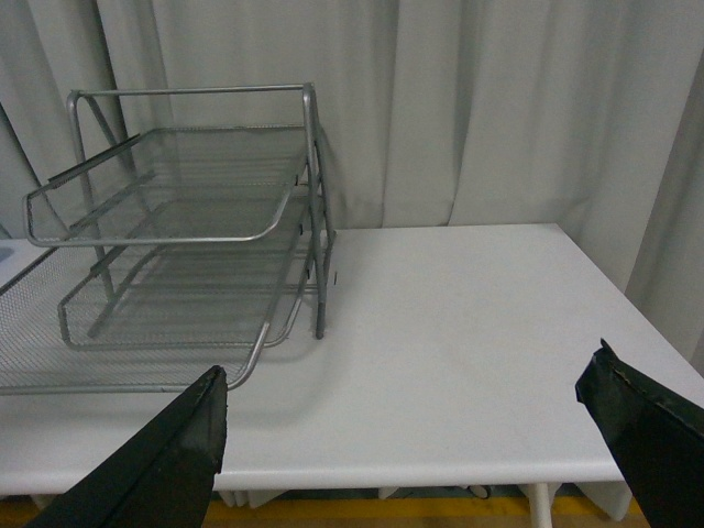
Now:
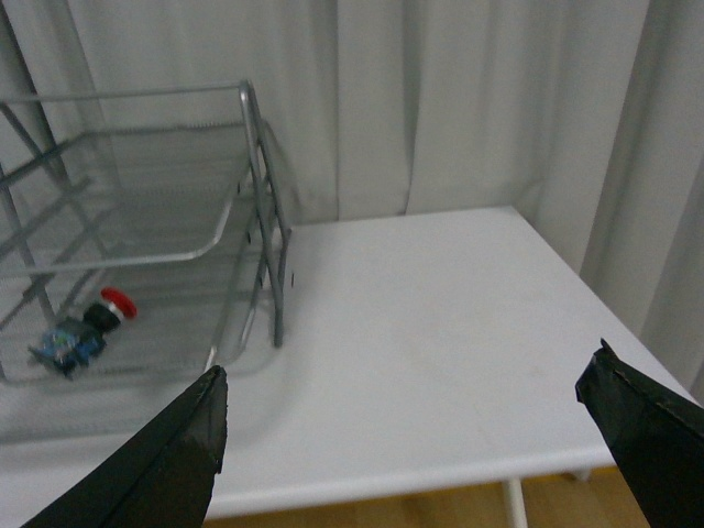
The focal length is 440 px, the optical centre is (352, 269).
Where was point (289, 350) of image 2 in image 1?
[330, 342]
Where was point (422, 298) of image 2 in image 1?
[462, 304]
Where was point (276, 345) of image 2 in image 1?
[317, 337]
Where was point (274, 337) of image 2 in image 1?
[316, 329]
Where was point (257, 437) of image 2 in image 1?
[296, 418]
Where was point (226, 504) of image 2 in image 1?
[261, 477]
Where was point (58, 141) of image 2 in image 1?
[131, 134]
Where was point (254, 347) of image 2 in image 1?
[296, 336]
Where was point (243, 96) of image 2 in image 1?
[306, 97]
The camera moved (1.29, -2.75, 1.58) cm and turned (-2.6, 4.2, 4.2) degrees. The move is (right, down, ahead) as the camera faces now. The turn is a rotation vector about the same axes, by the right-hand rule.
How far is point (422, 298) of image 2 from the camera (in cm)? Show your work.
Same point in image 1: (462, 304)
Lens distortion: small
With the camera's turn undone = (462, 304) rotated by (2.6, -4.2, -4.2) degrees = (430, 277)
Shift in y = 277 - 298 = -21 px
Pixels from centre = 277 - 269 = 8 px
Depth = (focal length · move down - pixels from centre · move ahead) / shift = (440 · (-2.75) - 8 · 1.58) / (-21) = (-1210 - 12.64) / (-21) = -1222.64 / (-21) = 58.2 cm
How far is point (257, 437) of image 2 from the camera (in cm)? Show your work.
Same point in image 1: (296, 418)
Lens distortion: small
With the camera's turn undone = (296, 418) rotated by (2.6, -4.2, -4.2) degrees = (274, 402)
Shift in y = 402 - 437 = -35 px
Pixels from centre = 402 - 269 = 133 px
Depth = (focal length · move down - pixels from centre · move ahead) / shift = (440 · (-2.75) - 133 · 1.58) / (-35) = (-1210 - 210.14) / (-35) = -1420.14 / (-35) = 40.6 cm
